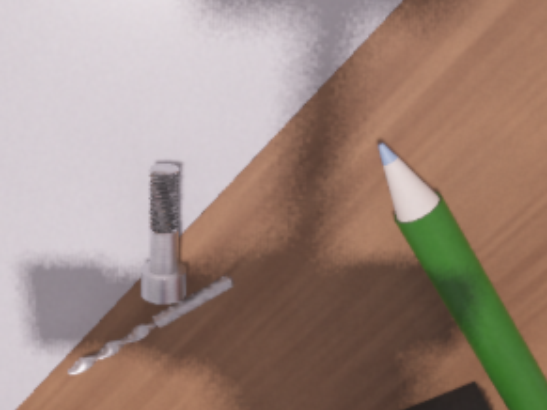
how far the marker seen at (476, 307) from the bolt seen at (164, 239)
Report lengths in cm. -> 8.3 centimeters
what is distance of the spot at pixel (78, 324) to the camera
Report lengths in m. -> 0.210 meters
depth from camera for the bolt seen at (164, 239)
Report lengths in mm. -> 190 millimeters
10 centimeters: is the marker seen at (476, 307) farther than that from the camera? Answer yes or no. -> yes
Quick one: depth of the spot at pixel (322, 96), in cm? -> 19.0 centimeters
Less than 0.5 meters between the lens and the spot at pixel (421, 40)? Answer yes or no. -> yes
